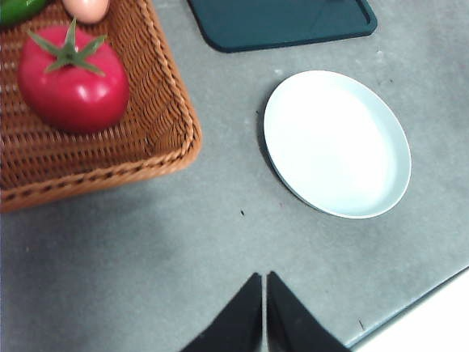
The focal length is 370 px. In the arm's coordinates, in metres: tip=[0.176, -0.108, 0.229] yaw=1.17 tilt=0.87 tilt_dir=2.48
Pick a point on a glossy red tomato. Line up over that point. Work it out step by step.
Glossy red tomato: pixel (78, 100)
Where the gripper would land: (190, 343)
Error right in the image ≈ -0.108 m
Error up in the image ≈ 0.156 m
Image right, in the arm's axes = (cos(yaw), sin(yaw)) = (cos(1.17), sin(1.17)) = (0.390, 0.921)
Image up, in the arm's axes = (-sin(yaw), cos(yaw)) = (-0.921, 0.390)
Move = error right · image right + error up · image up = -0.108 · (0.390, 0.921) + 0.156 · (-0.921, 0.390) = (-0.186, -0.039) m
Goal = tip + move = (0.176, -0.108) + (-0.186, -0.039) = (-0.010, -0.147) m
Distance to move = √((-0.186)² + (-0.039)²) = 0.190 m
Lined up to begin with (within 0.02 m)? 0.190 ≥ 0.02, so no
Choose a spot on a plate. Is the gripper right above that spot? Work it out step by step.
Plate: pixel (338, 149)
Where the gripper would land: (190, 343)
Error right in the image ≈ 0.150 m
Error up in the image ≈ 0.215 m
Image right, in the arm's axes = (cos(yaw), sin(yaw)) = (cos(1.17), sin(1.17)) = (0.390, 0.921)
Image up, in the arm's axes = (-sin(yaw), cos(yaw)) = (-0.921, 0.390)
Move = error right · image right + error up · image up = 0.150 · (0.390, 0.921) + 0.215 · (-0.921, 0.390) = (-0.140, 0.222) m
Goal = tip + move = (0.176, -0.108) + (-0.140, 0.222) = (0.036, 0.114) m
Distance to move = √((-0.140)² + 0.222²) = 0.262 m
Lined up (within 0.02 m)? 0.262 ≥ 0.02, so no
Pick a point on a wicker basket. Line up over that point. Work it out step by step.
Wicker basket: pixel (49, 165)
Where the gripper would land: (190, 343)
Error right in the image ≈ -0.131 m
Error up in the image ≈ 0.133 m
Image right, in the arm's axes = (cos(yaw), sin(yaw)) = (cos(1.17), sin(1.17)) = (0.390, 0.921)
Image up, in the arm's axes = (-sin(yaw), cos(yaw)) = (-0.921, 0.390)
Move = error right · image right + error up · image up = -0.131 · (0.390, 0.921) + 0.133 · (-0.921, 0.390) = (-0.174, -0.069) m
Goal = tip + move = (0.176, -0.108) + (-0.174, -0.069) = (0.002, -0.177) m
Distance to move = √((-0.174)² + (-0.069)²) = 0.187 m
Lined up to begin with (within 0.02 m)? 0.187 ≥ 0.02, so no
